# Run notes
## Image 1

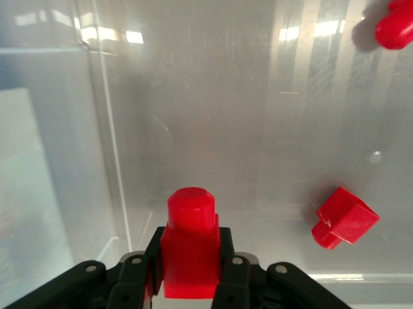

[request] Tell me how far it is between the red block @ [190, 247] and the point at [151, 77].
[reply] The red block @ [190, 247] and the point at [151, 77] are 5.6 inches apart.
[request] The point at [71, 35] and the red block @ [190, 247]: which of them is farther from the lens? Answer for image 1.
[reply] Between the point at [71, 35] and the red block @ [190, 247], the more distant from the lens is the point at [71, 35].
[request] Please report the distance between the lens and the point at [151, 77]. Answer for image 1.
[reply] From the look of it, the point at [151, 77] is 8.2 inches from the camera.
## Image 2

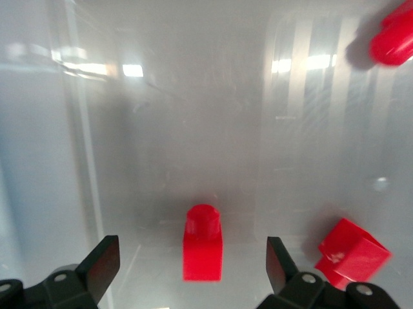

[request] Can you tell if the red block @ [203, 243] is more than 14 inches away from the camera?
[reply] no
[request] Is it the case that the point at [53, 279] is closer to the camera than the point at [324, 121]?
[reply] yes
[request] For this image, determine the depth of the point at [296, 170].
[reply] The camera is separated from the point at [296, 170] by 8.3 inches.
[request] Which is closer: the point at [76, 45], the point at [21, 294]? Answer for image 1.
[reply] When the point at [76, 45] and the point at [21, 294] are compared by distance to the camera, the closer is the point at [76, 45].
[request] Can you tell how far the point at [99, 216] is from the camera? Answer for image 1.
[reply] The range from the camera to the point at [99, 216] is 10.3 inches.
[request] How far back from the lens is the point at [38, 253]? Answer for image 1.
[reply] The depth of the point at [38, 253] is 10.9 inches.
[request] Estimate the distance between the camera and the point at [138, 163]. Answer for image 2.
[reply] The camera is separated from the point at [138, 163] by 8.2 inches.
